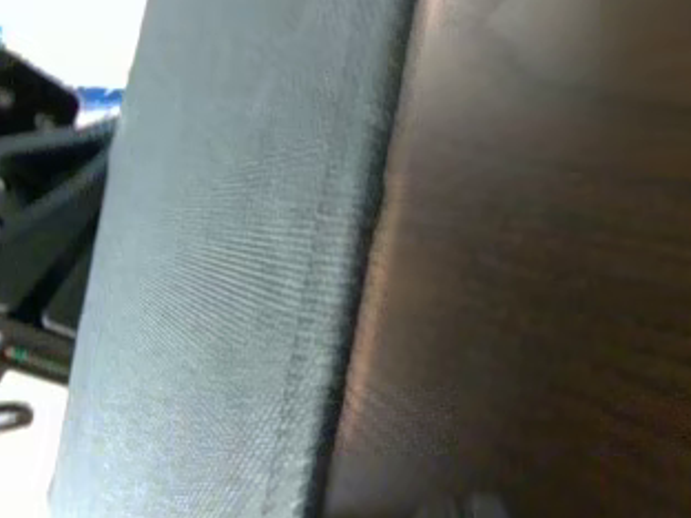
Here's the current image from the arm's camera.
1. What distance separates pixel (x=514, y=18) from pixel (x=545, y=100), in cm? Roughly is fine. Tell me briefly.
Pixel (x=514, y=18) and pixel (x=545, y=100) sit about 3 centimetres from each other.
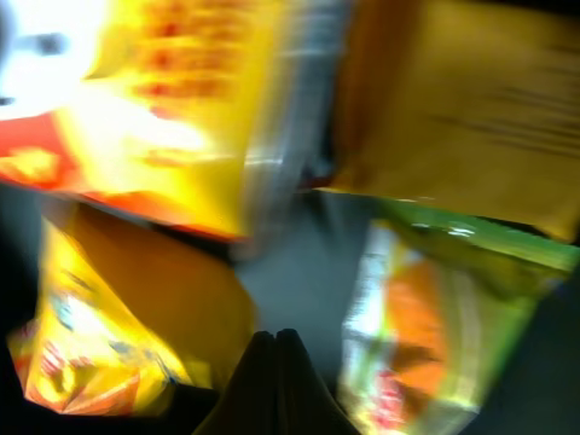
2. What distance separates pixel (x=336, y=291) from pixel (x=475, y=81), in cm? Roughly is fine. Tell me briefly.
Pixel (x=336, y=291) and pixel (x=475, y=81) sit about 8 centimetres from each other.
